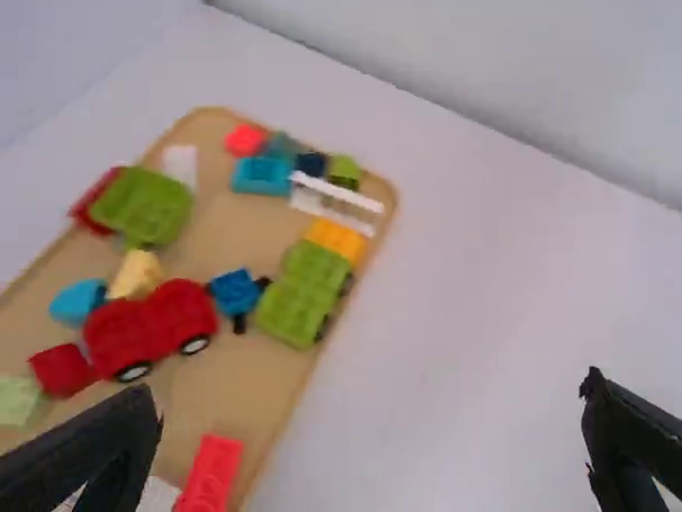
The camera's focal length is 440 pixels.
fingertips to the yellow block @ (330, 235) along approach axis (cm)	32
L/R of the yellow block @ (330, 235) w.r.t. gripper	left
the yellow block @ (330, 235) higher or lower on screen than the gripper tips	higher
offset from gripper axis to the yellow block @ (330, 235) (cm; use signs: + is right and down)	(-4, 11)
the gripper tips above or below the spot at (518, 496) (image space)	above
